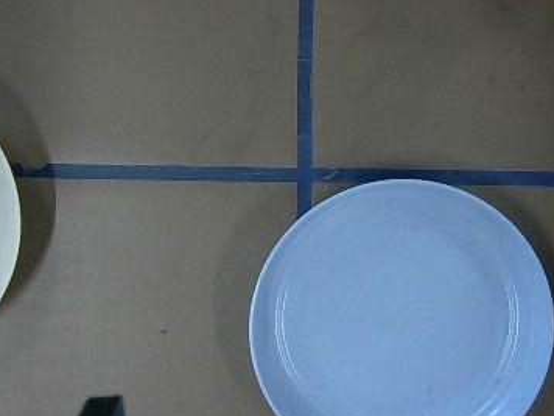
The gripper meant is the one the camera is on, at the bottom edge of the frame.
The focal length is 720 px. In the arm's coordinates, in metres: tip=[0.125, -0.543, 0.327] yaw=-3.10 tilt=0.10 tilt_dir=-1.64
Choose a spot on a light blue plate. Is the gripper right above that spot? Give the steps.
Light blue plate: pixel (400, 329)
Where the gripper would land: (306, 233)
Gap right in the image ≈ 0.064 m
Gap up in the image ≈ -0.069 m
Image right, in the arm's axes = (cos(yaw), sin(yaw)) = (cos(-3.10), sin(-3.10)) = (-0.999, -0.042)
Image up, in the arm's axes = (-sin(yaw), cos(yaw)) = (0.042, -0.999)
Move = gap right · image right + gap up · image up = 0.064 · (-0.999, -0.042) + (-0.069) · (0.042, -0.999) = (-0.067, 0.066) m
Target = tip + move = (0.125, -0.543) + (-0.067, 0.066) = (0.058, -0.477) m
Distance to move = √((-0.067)² + 0.066²) = 0.094 m
Lined up (within 0.02 m)? 0.094 ≥ 0.02, so no
